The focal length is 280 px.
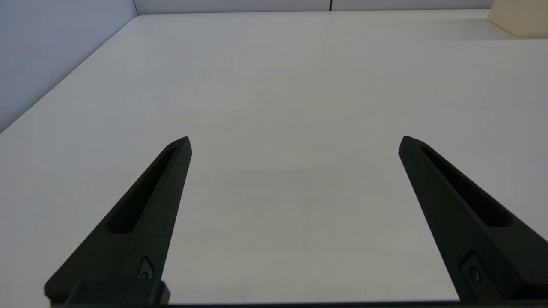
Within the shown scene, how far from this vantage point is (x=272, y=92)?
374 millimetres

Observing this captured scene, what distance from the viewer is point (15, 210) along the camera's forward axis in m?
0.233

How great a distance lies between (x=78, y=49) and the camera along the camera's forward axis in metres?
0.455

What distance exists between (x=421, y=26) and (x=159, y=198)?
0.630 meters

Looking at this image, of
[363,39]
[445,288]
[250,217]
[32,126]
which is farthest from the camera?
[363,39]

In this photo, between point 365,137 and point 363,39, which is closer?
point 365,137

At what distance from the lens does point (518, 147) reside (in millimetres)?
278

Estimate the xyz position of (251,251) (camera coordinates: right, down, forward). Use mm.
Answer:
(-20, 69, 202)

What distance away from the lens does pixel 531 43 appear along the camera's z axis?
1.531ft

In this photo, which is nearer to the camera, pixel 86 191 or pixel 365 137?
pixel 86 191

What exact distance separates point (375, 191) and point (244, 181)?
11.8 cm

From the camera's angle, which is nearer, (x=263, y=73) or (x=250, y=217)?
(x=250, y=217)

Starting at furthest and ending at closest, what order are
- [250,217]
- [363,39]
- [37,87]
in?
[363,39], [37,87], [250,217]

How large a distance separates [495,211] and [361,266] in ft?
0.401

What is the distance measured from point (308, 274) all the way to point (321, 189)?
0.080m

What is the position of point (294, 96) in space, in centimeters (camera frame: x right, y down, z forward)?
(2.2, -8.2, 36.5)

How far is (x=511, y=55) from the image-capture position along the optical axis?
1.437 feet

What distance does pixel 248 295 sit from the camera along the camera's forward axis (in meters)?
0.178

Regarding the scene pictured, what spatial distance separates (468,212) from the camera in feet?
0.269

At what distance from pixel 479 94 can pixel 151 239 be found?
41.9 centimetres

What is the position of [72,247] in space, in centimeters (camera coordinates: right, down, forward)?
(-15.5, 6.8, 20.6)

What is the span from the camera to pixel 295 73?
0.414m

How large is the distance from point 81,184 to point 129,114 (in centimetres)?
11.6
